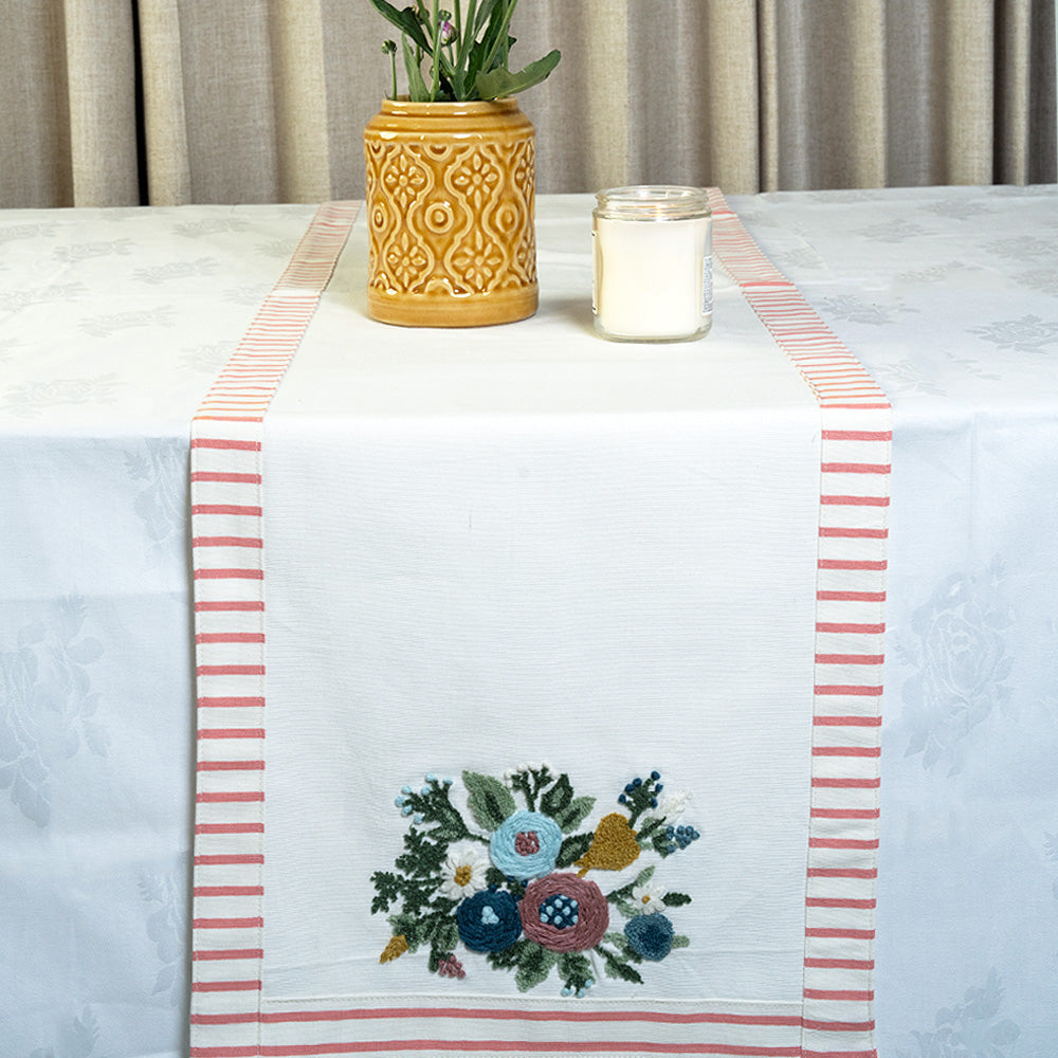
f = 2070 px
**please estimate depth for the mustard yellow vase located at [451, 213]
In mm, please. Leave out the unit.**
1212

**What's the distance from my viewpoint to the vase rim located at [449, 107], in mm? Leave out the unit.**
1199

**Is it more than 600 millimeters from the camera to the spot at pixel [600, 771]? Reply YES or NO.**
YES.

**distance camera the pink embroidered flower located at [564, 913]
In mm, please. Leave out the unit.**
1083

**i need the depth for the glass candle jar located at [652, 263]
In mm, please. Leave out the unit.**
1169

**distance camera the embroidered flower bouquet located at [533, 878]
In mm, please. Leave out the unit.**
1081

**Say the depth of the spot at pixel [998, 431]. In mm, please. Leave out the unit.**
1065

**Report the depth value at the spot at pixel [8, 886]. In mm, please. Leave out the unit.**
1095

